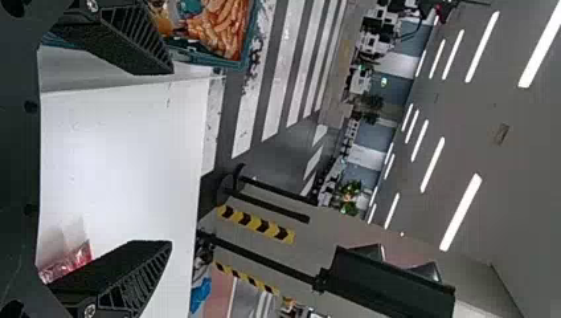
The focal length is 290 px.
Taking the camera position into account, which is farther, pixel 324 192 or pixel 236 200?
pixel 324 192

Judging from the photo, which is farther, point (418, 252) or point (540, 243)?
point (418, 252)

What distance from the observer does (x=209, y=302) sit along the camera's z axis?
10.938 feet

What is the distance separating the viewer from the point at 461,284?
8.116 ft

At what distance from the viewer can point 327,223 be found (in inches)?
118.19

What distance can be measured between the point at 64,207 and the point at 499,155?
164.26 inches

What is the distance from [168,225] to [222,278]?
9.642 feet

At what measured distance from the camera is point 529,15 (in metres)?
3.812

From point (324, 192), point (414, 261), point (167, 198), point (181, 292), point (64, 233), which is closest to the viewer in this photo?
point (64, 233)

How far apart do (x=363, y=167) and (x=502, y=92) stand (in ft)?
38.961

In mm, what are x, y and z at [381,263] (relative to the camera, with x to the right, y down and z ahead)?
(618, 645, 1749)

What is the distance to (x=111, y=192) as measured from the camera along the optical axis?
49.0 centimetres

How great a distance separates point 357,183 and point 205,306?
29.787 feet

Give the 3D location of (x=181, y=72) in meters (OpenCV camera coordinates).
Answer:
(-0.194, -0.168, 0.561)

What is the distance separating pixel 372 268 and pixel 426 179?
16.708 feet

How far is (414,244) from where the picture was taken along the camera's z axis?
2.932 m

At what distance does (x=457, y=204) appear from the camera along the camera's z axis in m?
4.145

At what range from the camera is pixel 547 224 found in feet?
7.582

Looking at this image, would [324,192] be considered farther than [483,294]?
Yes

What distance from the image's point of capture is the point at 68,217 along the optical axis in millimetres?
424

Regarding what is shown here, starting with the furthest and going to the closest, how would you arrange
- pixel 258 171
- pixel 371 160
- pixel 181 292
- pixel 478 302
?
pixel 371 160 > pixel 258 171 > pixel 478 302 > pixel 181 292

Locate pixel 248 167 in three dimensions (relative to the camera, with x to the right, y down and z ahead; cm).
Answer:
(-37.2, 11.4, 328.7)

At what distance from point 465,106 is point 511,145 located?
2.306 metres
